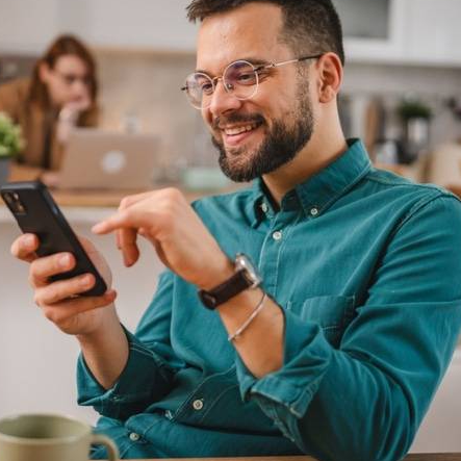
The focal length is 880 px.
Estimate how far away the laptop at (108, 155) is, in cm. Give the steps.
Endpoints: (62, 158), (157, 162)
Real size: about 33.0 cm
Size in the image = sqrt((157 - 62)^2 + (162 - 158)^2) = 95 px
Distance from the camera = focal length * real size / size in the image = 880 * 33.0 / 95 = 305.7 cm
